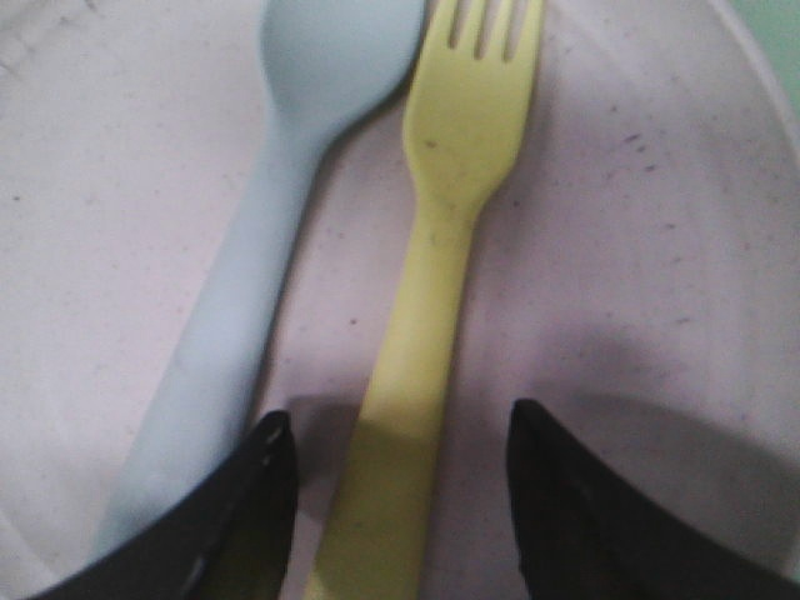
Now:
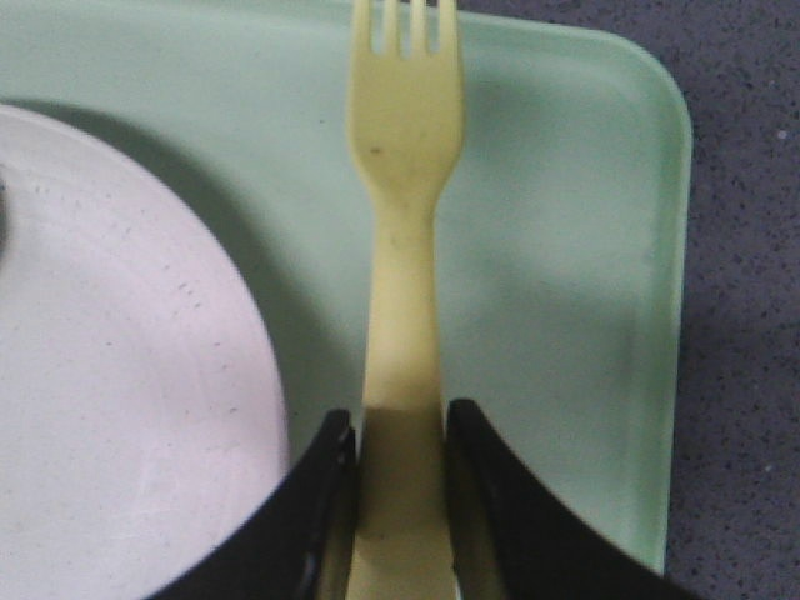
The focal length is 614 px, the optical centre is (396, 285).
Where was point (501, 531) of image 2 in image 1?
on the gripper
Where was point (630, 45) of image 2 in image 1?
out of view
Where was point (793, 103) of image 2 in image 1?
out of view
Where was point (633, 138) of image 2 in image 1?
out of view
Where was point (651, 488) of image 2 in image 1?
out of view
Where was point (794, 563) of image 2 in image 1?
out of view
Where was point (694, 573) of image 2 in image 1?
out of view
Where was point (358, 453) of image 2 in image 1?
on the gripper
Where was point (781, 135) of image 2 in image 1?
out of view
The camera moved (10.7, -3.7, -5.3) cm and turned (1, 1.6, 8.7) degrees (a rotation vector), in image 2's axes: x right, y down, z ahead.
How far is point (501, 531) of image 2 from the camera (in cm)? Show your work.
Match in image 1: it moves with the camera, so can't triangulate
Depth: about 7.3 cm
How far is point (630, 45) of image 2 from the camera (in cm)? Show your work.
Match in image 1: out of view, so can't triangulate
Depth: about 20.1 cm
